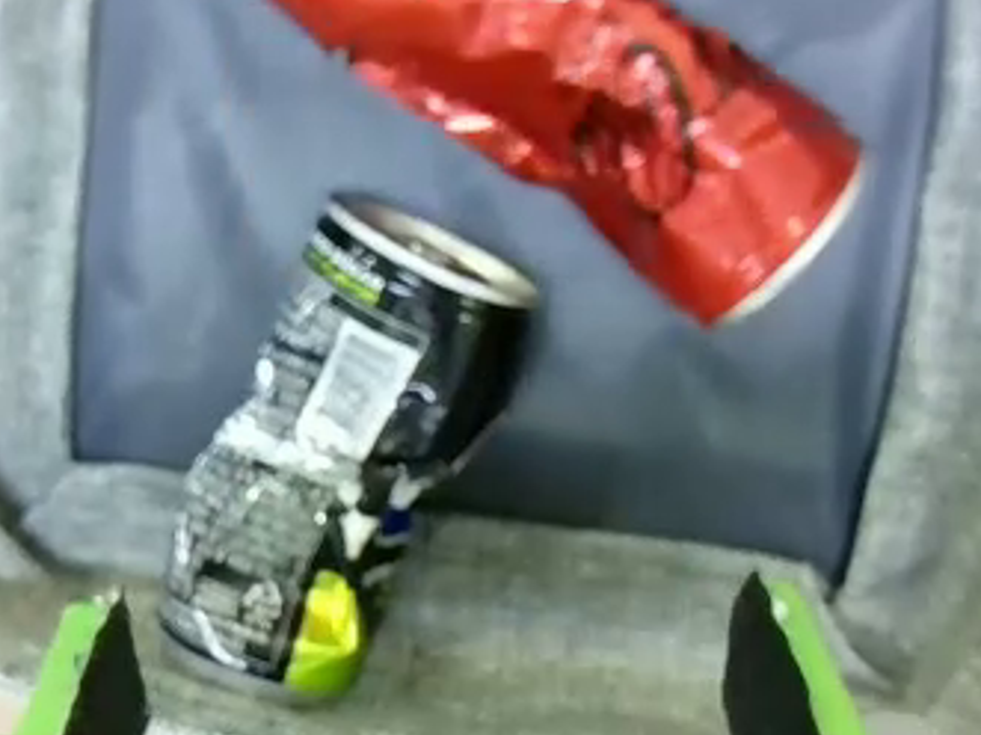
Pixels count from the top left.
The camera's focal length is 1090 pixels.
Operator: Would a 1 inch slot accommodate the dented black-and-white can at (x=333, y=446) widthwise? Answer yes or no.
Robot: No.
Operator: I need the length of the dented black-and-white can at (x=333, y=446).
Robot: 4.2 inches.
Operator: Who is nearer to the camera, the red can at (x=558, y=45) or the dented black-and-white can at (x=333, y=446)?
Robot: The red can.
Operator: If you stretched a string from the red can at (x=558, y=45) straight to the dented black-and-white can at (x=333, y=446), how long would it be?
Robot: 3.7 inches.
